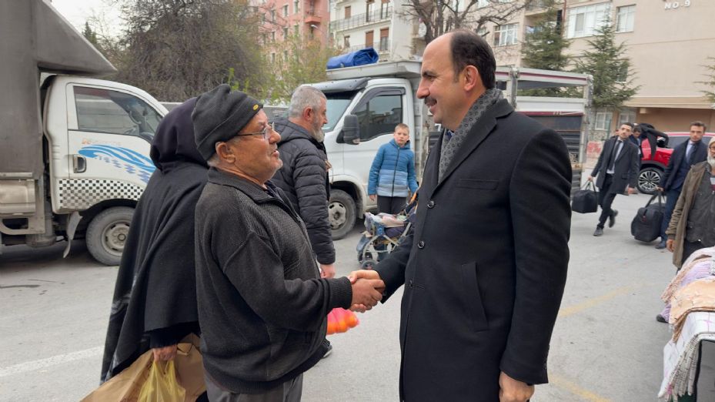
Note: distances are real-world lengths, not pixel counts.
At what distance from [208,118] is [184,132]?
50 centimetres

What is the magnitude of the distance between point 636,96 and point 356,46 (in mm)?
27916

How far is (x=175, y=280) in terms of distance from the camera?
1986mm

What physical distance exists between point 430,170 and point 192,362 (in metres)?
1.39

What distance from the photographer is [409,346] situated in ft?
5.95

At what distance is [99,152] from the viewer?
5.55 m

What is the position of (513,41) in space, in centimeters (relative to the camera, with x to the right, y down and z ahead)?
(1206, -1227, 3594)

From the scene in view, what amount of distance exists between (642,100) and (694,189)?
90.9ft

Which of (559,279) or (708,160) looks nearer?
(559,279)

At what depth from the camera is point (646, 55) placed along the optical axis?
28.6 meters

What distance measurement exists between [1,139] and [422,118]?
18.4ft

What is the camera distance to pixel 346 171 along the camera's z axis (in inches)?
282

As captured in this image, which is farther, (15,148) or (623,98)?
(623,98)

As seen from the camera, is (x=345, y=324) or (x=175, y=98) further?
(x=175, y=98)

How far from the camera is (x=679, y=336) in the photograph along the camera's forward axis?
2689 millimetres

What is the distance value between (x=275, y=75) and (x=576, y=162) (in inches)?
563

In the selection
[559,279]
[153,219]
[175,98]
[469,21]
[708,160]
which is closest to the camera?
[559,279]

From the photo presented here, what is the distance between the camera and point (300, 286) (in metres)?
1.65

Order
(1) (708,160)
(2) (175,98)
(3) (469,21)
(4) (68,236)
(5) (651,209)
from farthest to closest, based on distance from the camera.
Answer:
(3) (469,21) > (2) (175,98) > (5) (651,209) > (4) (68,236) > (1) (708,160)

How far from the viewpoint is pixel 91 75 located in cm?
573

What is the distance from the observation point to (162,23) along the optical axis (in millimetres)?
15812

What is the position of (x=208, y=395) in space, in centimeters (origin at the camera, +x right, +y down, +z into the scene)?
(-59, 77, 185)

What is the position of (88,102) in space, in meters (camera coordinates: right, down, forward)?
(-3.19, -1.17, 5.53)
